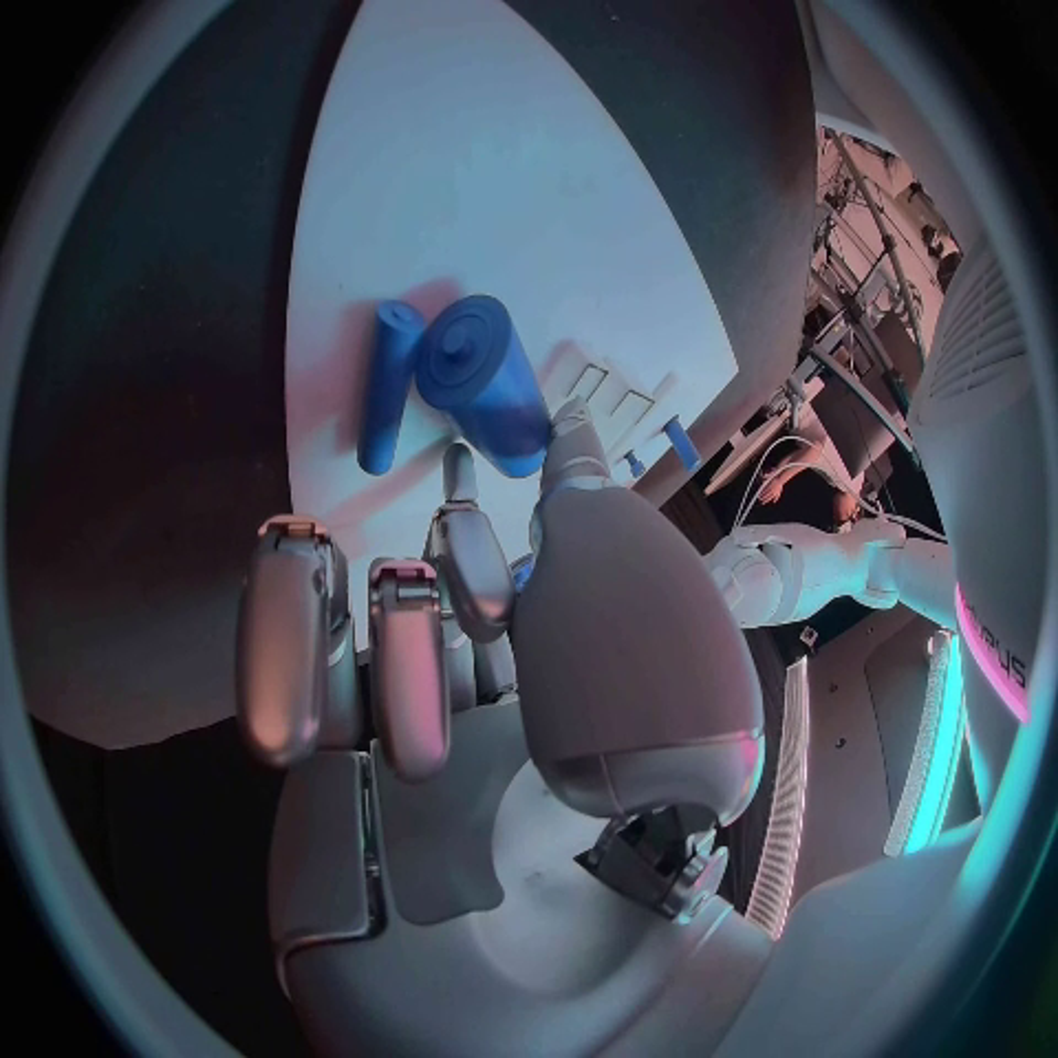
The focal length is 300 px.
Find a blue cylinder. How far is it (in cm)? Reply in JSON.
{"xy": [397, 329], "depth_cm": 7.2}
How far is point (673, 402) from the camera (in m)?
0.234
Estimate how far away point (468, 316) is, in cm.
8.3
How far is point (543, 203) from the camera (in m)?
0.073
